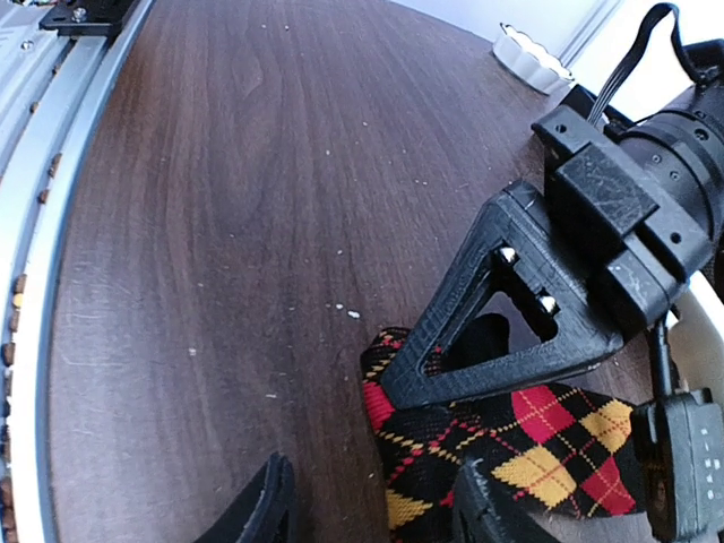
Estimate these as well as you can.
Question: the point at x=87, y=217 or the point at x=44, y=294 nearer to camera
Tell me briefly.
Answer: The point at x=44, y=294 is nearer.

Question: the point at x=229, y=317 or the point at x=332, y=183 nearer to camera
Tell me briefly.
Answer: The point at x=229, y=317 is nearer.

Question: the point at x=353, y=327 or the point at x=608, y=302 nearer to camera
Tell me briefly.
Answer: The point at x=608, y=302 is nearer.

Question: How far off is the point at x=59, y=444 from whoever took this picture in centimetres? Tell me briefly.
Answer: Its depth is about 9 cm.

